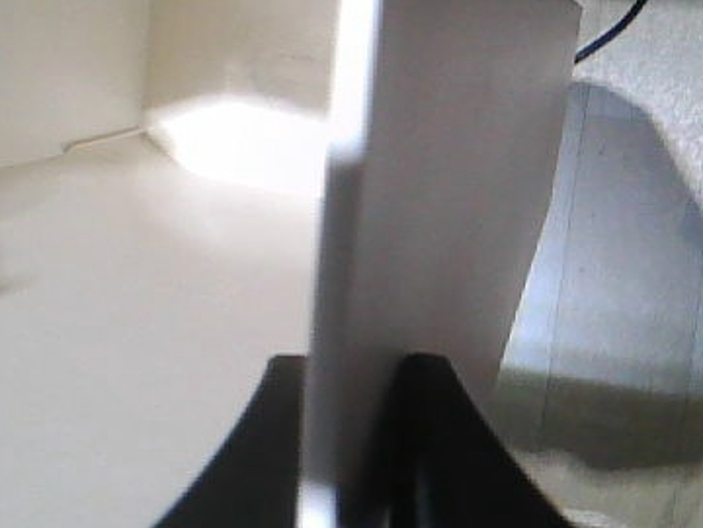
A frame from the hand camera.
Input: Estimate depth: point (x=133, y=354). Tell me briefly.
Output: Seen from the camera, point (x=133, y=354) lies at a depth of 323mm.
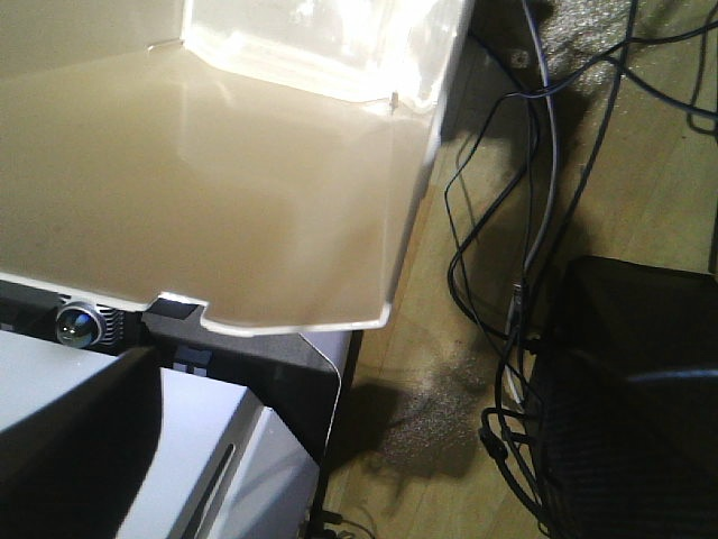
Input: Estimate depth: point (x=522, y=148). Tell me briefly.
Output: Seen from the camera, point (x=522, y=148) lies at a depth of 649mm.
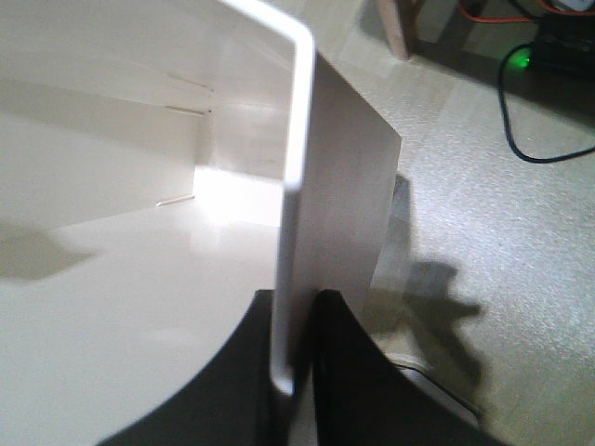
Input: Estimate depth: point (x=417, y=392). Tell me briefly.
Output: Seen from the camera, point (x=417, y=392) lies at a depth of 72mm.
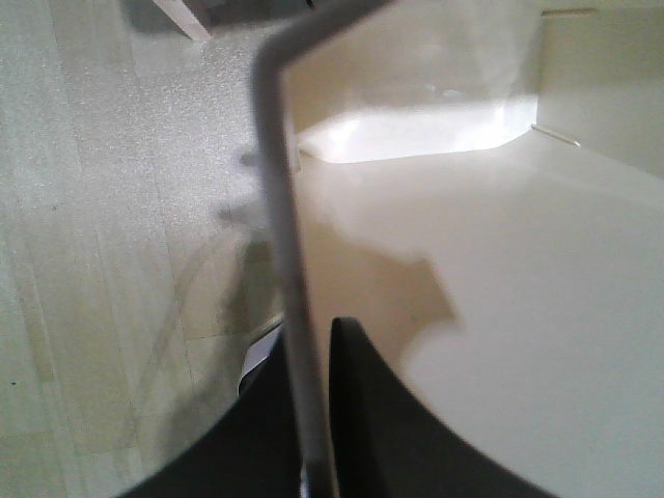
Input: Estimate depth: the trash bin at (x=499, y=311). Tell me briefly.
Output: Seen from the camera, the trash bin at (x=499, y=311) lies at a depth of 275mm.
